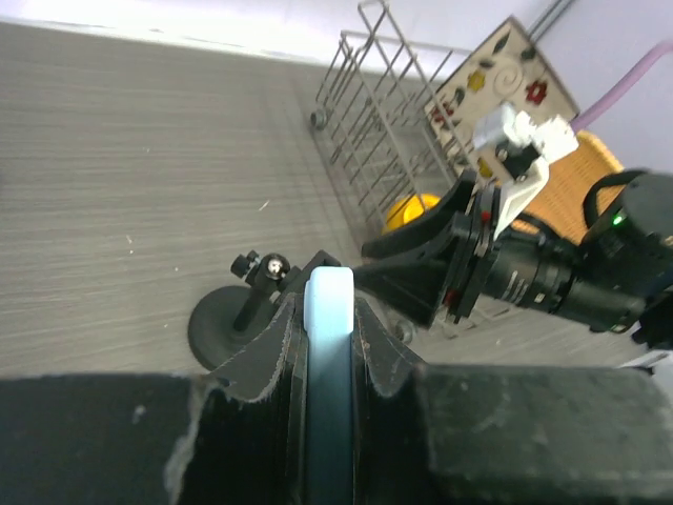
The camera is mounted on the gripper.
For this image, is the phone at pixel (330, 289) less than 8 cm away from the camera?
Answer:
no
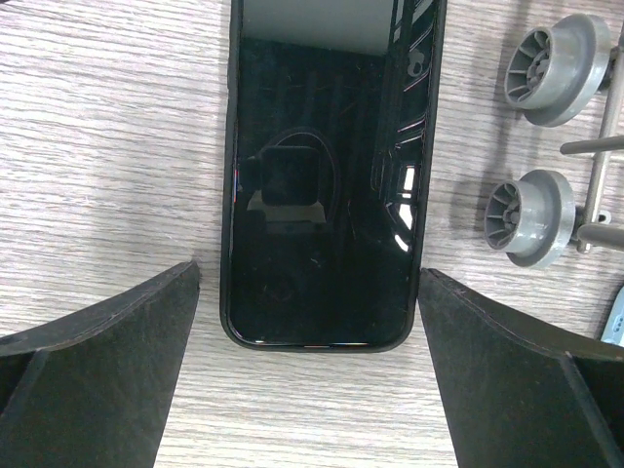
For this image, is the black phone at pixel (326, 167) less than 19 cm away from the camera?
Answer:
yes
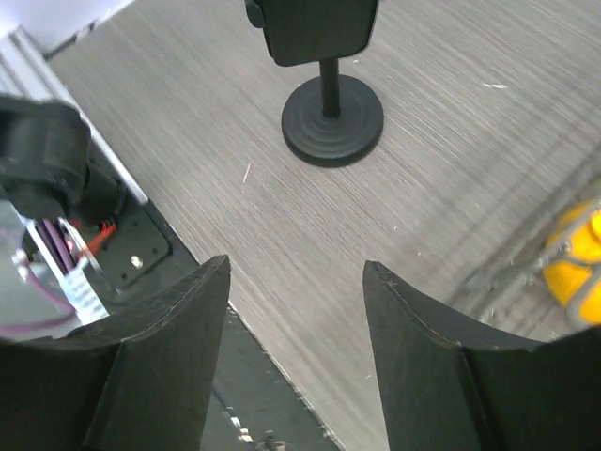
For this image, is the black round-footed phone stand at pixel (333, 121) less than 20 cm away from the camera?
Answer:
no
